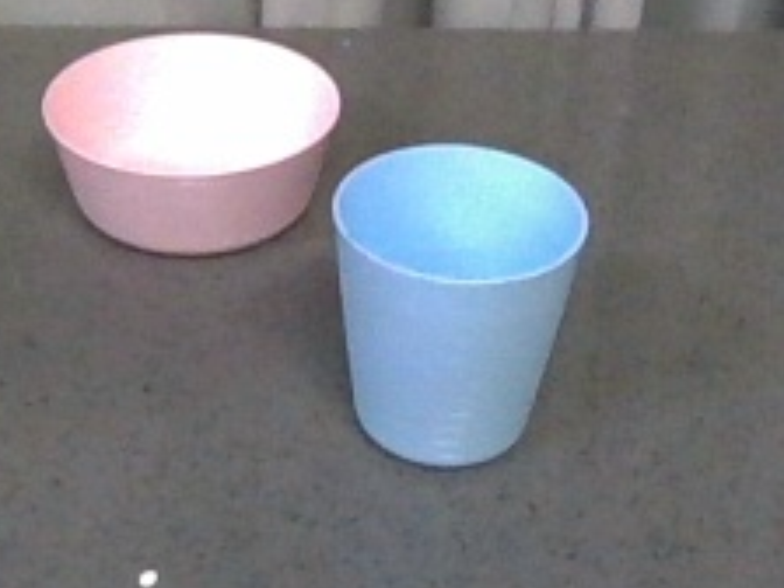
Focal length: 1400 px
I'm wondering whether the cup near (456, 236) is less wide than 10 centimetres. Yes
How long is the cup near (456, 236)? 10 centimetres
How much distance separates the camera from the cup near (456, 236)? 46 centimetres
